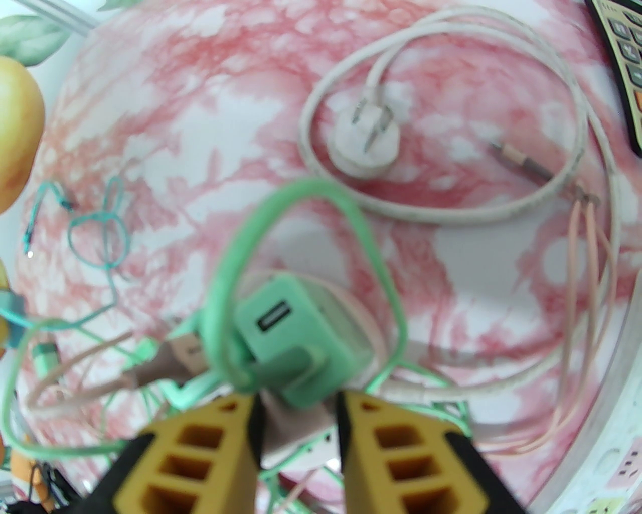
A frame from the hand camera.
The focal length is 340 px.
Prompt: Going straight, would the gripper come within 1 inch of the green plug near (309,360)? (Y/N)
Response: Y

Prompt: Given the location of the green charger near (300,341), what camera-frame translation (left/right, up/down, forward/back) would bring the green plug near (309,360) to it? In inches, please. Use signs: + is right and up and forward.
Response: (-0.1, +0.2, +0.2)

